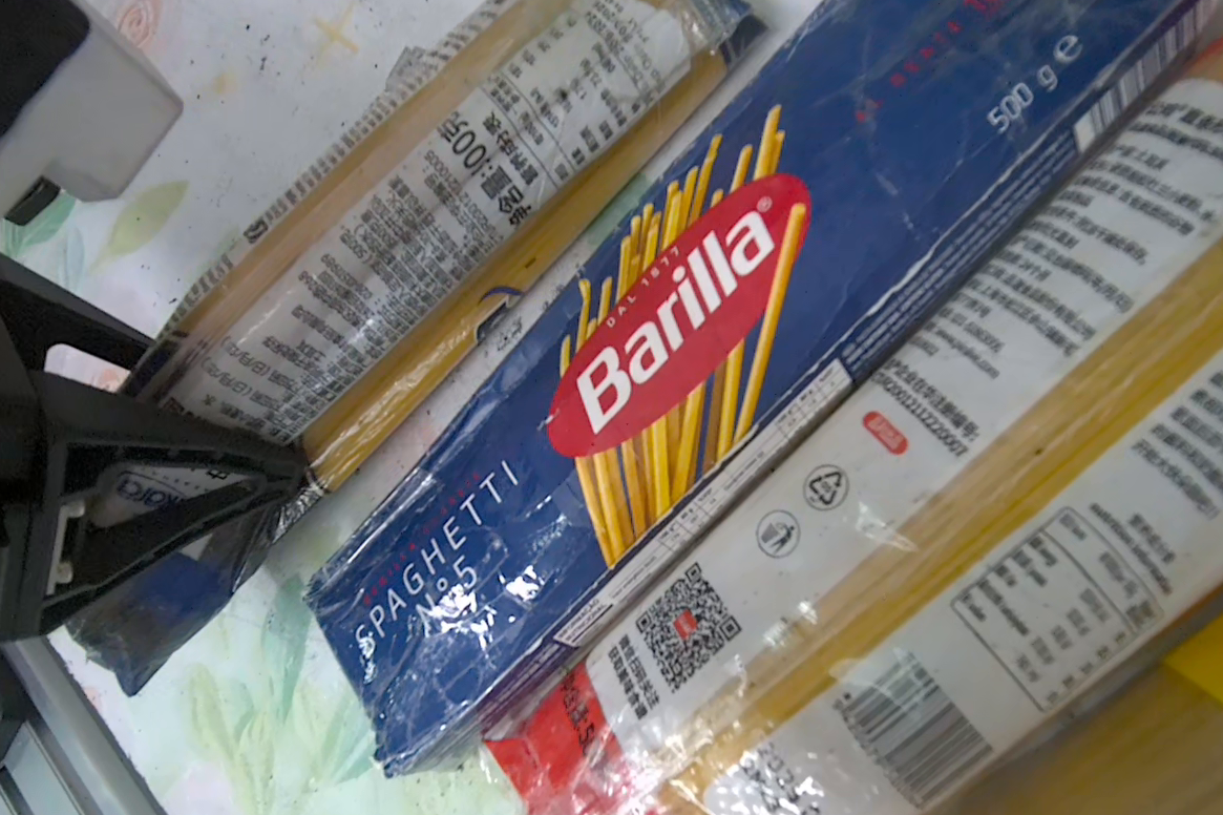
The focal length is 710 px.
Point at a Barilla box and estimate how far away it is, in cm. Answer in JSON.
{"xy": [1028, 1], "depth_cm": 15.5}
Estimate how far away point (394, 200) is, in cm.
19.9
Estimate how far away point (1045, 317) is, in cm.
15.4
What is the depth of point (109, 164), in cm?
14.6
